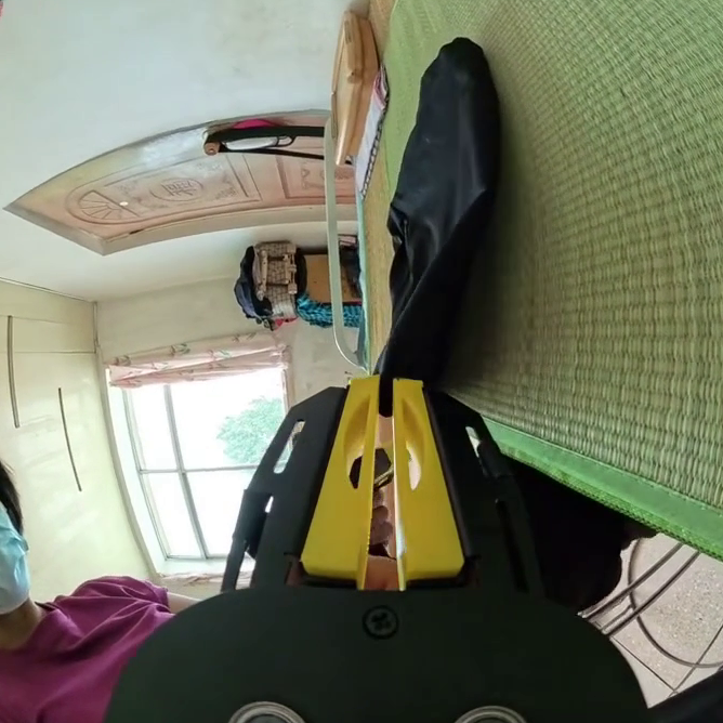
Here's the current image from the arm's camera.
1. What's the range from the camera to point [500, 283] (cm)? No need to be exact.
About 25cm
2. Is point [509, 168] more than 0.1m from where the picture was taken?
Yes
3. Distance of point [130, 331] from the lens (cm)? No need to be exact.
About 313cm
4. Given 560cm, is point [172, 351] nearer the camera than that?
Yes
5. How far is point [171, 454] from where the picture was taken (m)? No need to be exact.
About 3.56m
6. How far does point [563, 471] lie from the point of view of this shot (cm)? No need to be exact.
About 16cm
